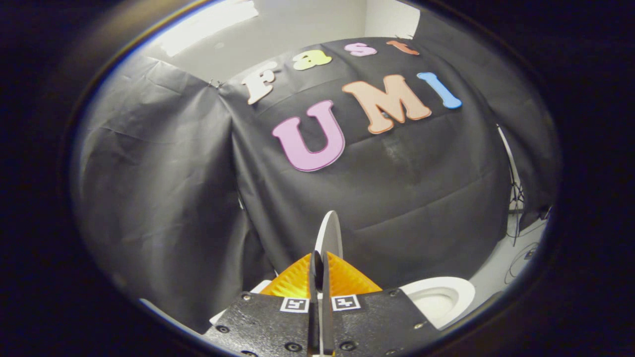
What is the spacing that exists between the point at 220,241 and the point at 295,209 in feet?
1.048

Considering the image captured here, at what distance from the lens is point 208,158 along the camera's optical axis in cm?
53.8

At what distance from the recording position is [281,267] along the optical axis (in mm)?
541

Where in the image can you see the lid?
[330, 232]

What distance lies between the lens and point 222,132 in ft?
2.156

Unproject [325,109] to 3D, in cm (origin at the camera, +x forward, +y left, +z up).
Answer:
(62.3, -1.3, 35.5)

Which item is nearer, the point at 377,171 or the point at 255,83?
the point at 377,171

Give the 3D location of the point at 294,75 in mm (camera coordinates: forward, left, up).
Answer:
(701, 157, 693)

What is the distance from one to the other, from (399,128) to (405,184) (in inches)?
9.91

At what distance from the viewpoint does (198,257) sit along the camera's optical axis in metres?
0.308

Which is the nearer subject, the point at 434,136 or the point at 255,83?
the point at 434,136

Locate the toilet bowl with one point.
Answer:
(439,297)

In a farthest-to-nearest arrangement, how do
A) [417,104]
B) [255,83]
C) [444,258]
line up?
[255,83] > [417,104] > [444,258]

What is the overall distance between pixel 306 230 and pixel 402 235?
0.363 m

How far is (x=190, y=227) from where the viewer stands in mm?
345

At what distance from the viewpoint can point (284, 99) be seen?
0.689m

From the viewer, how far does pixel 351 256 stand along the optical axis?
0.532m

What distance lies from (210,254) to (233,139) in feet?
2.050

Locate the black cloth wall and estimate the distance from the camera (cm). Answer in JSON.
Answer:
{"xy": [397, 198], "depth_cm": 52.3}

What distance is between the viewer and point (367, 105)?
0.581 meters
